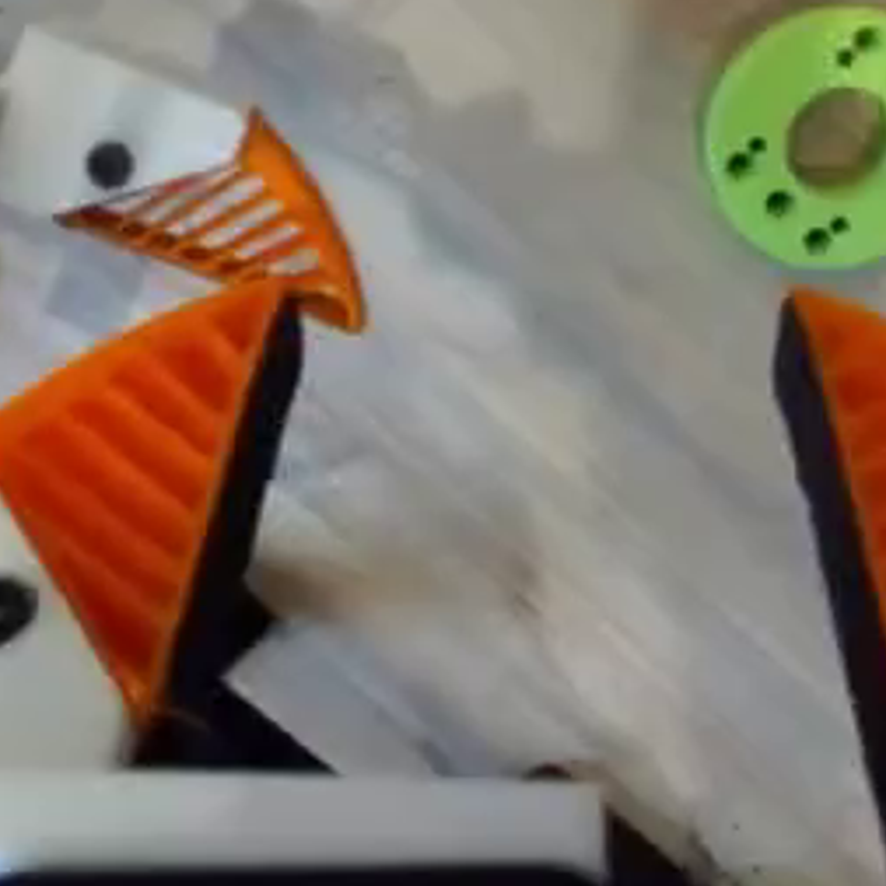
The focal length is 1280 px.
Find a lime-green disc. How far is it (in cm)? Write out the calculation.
Position in the image: (842, 47)
Opposite edges: (838, 8), (838, 267)
Size in pixels = 267 − 8 = 259 px
Actual size ≈ 8.7 cm
Distance from the camera = focal length × actual size ÷ size in pixels = 1280 × 8.7 ÷ 259 = 43.0 cm
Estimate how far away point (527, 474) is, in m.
0.49
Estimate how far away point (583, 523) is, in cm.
49.8
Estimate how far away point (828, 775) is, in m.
0.52
